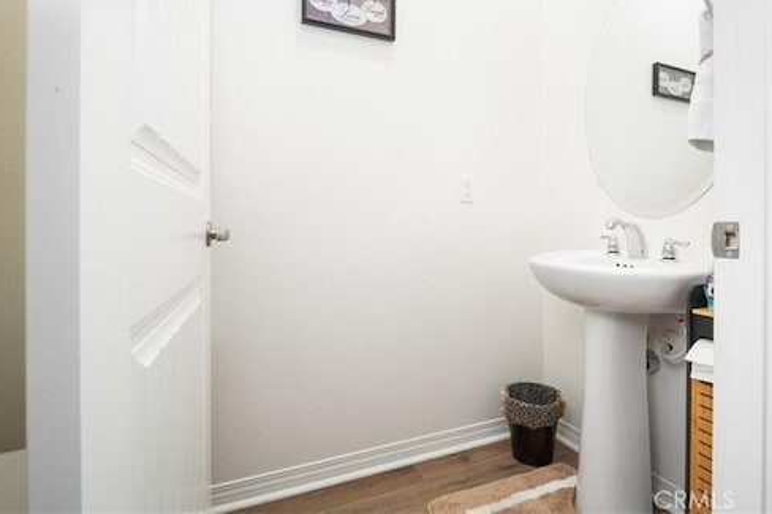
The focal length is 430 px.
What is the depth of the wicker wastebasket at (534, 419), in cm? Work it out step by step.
Edge pixels: (533, 382), (533, 467)
Physical size ~ 31.0 cm
Apparent size = 467 - 382 = 85 px
Distance = focal length * physical size / apparent size = 430 * 31.0 / 85 = 156.8 cm
